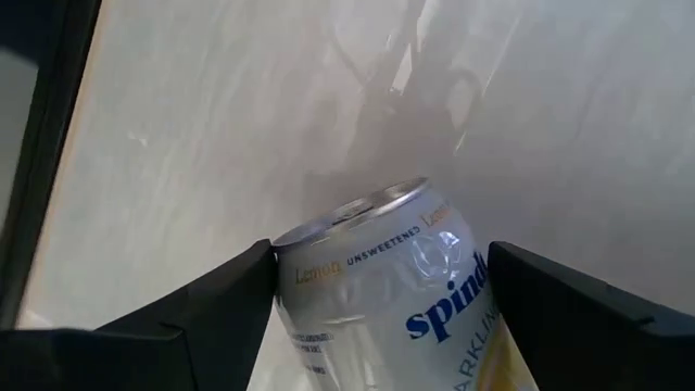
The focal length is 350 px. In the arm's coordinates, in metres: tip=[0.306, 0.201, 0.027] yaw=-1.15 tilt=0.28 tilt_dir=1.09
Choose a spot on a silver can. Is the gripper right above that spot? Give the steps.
Silver can: at (418, 284)
Going straight down, the gripper lands at: (386, 256)
Error right in the picture ≈ 0.009 m
Error up in the picture ≈ 0.000 m
Picture right, in the arm's axes = (cos(yaw), sin(yaw)) = (cos(-1.15), sin(-1.15)) = (0.408, -0.913)
Picture up, in the arm's axes = (-sin(yaw), cos(yaw)) = (0.913, 0.408)
Move = error right × picture right + error up × picture up = 0.009 × (0.408, -0.913) + 0.000 × (0.913, 0.408) = (0.004, -0.008) m
Goal = tip + move = (0.306, 0.201) + (0.004, -0.008) = (0.310, 0.193) m
Distance to move = √(0.004² + (-0.008)²) = 0.009 m
Lined up (within 0.02 m)? 0.009 < 0.02, so yes
